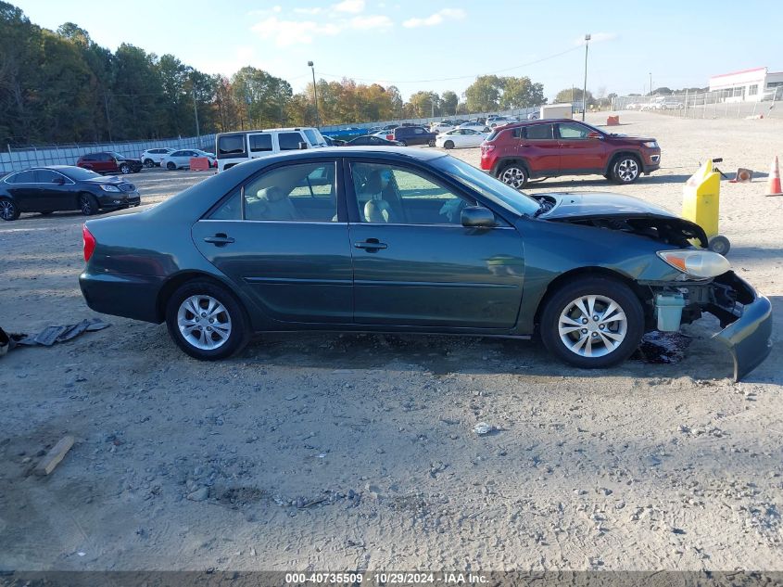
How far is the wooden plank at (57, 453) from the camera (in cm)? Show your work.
Edge pixels: (73, 436), (38, 474)
Real size ≈ 30.8 cm
Apparent size = √((73 − 38)² + (474 − 436)²) = 52 px
Focal length ≈ 630 px
Distance = focal length × real size ÷ apparent size = 630 × 30.8 ÷ 52 = 373.2 cm
